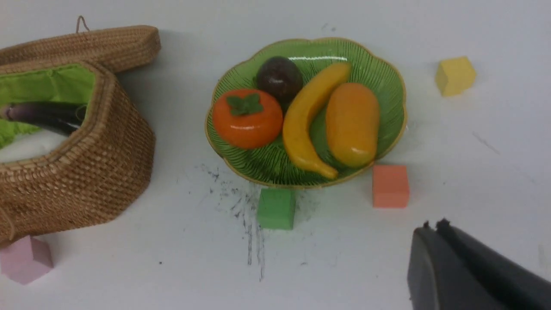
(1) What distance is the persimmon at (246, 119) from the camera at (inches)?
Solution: 18.0
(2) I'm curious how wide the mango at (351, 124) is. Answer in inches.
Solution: 2.4
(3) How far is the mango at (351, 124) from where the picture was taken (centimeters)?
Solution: 43.5
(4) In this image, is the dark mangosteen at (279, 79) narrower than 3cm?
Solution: No.
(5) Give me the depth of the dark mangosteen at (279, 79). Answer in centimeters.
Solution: 49.8
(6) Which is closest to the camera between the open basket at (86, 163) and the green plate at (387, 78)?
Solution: open basket
